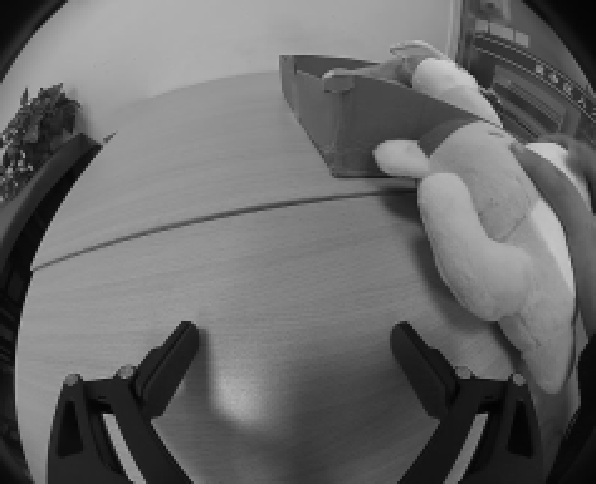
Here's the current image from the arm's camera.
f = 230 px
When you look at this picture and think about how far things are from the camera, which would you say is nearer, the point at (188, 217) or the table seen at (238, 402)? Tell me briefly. The table seen at (238, 402).
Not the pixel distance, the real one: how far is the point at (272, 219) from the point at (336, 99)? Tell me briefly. Best guess: 105 millimeters.
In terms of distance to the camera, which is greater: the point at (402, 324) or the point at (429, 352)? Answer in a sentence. It would be the point at (402, 324).
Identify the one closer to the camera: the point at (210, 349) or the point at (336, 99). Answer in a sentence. It looks like the point at (210, 349) is nearer.
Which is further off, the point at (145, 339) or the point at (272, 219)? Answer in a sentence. The point at (272, 219) is further.
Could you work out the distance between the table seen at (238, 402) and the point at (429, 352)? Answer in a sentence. It's about 92 millimeters.
